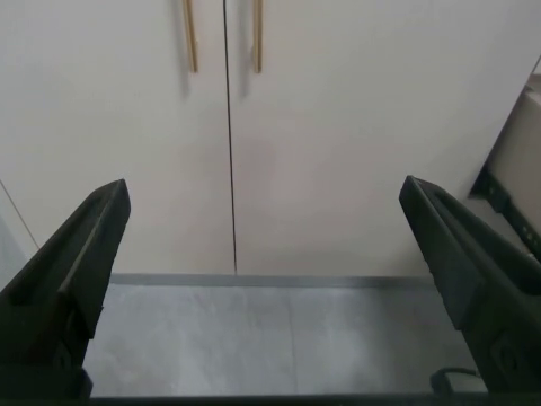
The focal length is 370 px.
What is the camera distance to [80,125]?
547 millimetres

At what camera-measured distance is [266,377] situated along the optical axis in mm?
782

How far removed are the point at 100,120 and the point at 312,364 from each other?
659mm

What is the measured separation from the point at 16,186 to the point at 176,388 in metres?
0.51

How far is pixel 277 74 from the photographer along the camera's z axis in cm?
51.4

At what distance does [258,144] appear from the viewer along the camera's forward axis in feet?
1.95

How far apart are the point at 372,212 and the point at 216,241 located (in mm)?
315

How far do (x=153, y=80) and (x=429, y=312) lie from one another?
0.83 metres

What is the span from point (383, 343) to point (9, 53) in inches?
35.52

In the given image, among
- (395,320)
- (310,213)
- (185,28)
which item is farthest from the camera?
(395,320)

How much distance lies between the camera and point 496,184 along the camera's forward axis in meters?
0.64

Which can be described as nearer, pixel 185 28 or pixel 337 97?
pixel 185 28

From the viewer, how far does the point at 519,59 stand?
522 millimetres

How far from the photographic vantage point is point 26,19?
44.0 centimetres

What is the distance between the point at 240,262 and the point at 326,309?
270mm

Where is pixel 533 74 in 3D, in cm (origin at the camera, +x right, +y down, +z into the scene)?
(37.6, -18.4, 54.6)

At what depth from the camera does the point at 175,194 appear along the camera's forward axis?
65.6 centimetres

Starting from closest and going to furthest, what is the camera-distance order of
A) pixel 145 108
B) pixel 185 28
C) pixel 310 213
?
pixel 185 28 → pixel 145 108 → pixel 310 213

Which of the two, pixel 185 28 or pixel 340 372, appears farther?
pixel 340 372

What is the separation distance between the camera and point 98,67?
19.19 inches

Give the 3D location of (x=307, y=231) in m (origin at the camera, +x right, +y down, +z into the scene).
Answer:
(0.073, 0.059, 0.745)

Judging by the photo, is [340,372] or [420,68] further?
[340,372]

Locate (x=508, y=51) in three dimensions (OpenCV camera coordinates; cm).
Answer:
(32.2, -20.5, 51.4)
